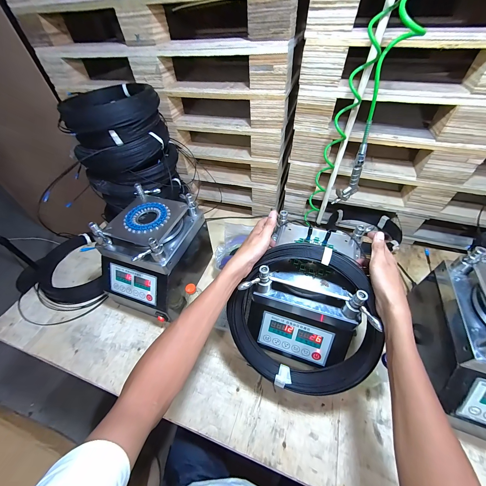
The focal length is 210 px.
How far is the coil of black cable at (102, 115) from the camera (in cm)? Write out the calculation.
Opposite edges: (59, 120), (159, 97)
Real span ≈ 35.2 cm
Apparent span = sqrt((159 - 59)^2 + (120 - 97)^2) = 103 px
Depth = focal length * real span / apparent span = 210 * 35.2 / 103 = 71.8 cm
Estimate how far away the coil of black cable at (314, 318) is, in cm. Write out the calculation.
Opposite edges: (227, 320), (380, 321)
Real span ≈ 31.3 cm
Apparent span = sqrt((380 - 227)^2 + (321 - 320)^2) = 153 px
Depth = focal length * real span / apparent span = 210 * 31.3 / 153 = 43.0 cm
